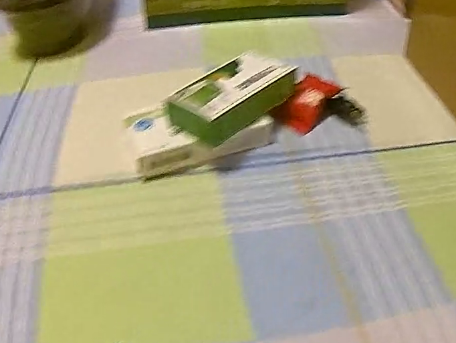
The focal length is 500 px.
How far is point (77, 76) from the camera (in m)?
0.516
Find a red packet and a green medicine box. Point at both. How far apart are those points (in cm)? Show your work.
Red packet: at (302, 110), depth: about 46.6 cm
Green medicine box: at (224, 101), depth: about 40.0 cm
Difference across the image: about 6.5 cm
Depth difference = 46.6 - 40.0 = 6.6 cm
Total distance = sqrt(difference across the image^2 + depth difference^2) = sqrt(6.5^2 + 6.6^2) = 9.3 cm
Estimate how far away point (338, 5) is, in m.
0.640
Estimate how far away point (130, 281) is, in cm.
34.3
